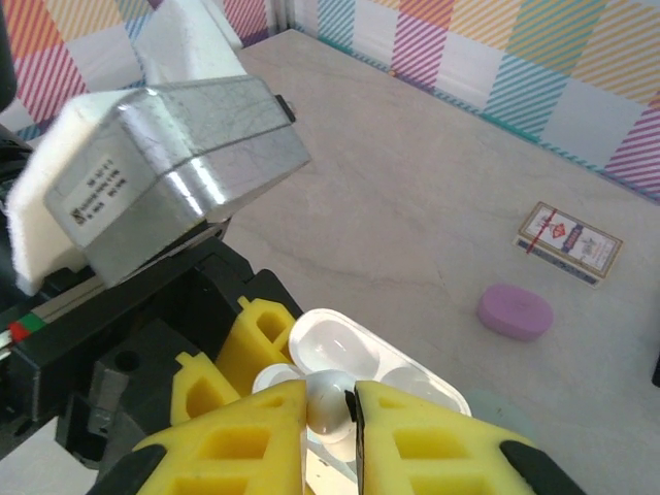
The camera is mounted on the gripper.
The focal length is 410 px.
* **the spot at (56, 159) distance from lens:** 7.1 cm
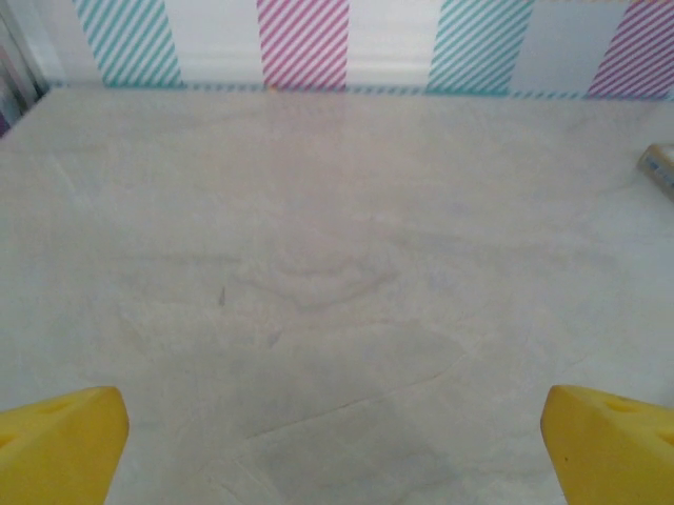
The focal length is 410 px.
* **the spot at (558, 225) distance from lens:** 28.8 cm
